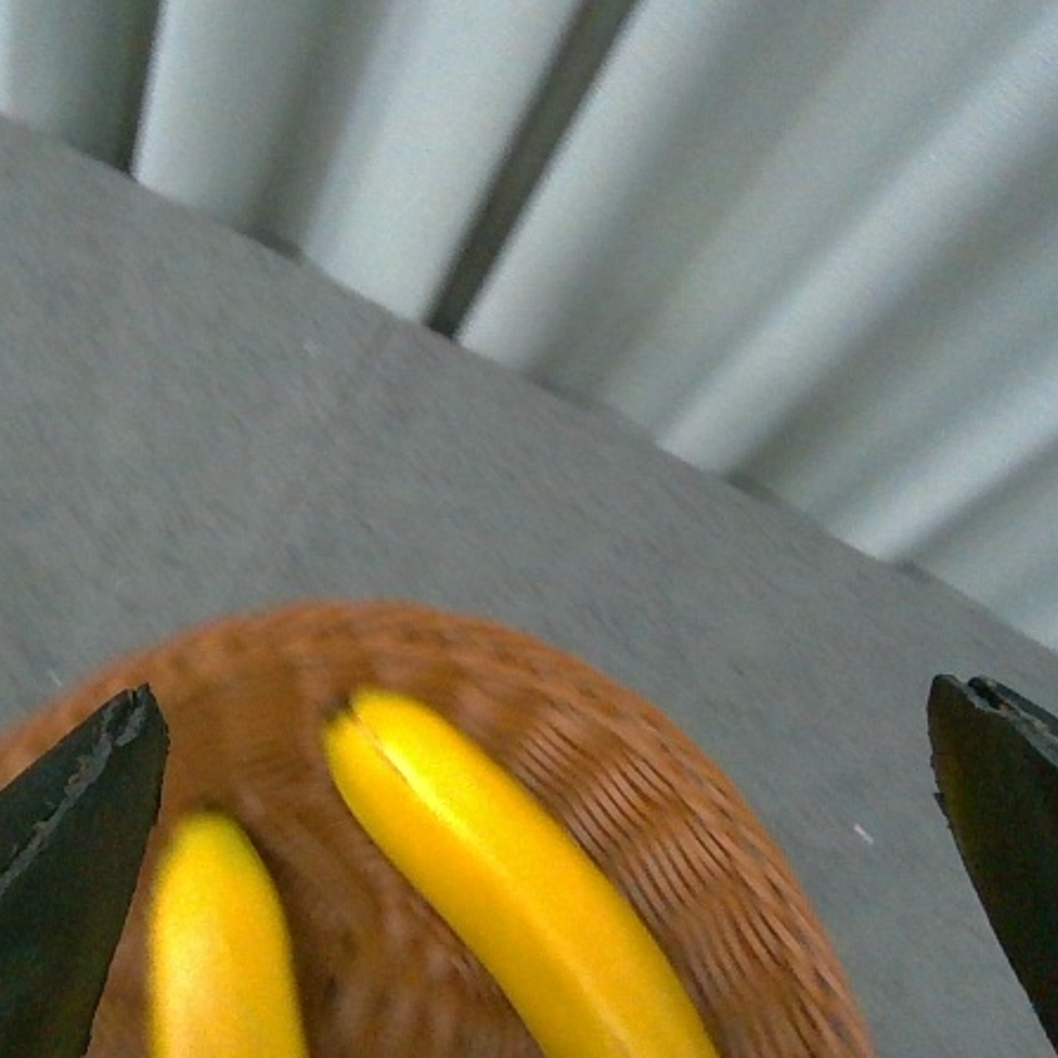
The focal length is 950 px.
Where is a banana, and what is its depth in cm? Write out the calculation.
Pixel: (465, 831)
Endpoints: (459, 935), (573, 843)
Size in the image = √((573 − 459)² + (935 − 843)²) = 146 px
Physical size ≈ 4.2 cm
Depth = focal length × physical size / size in the image = 950 × 4.2 / 146 = 27.3 cm
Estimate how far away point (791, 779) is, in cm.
38.5
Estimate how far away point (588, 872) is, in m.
0.271
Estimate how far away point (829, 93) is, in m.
0.359
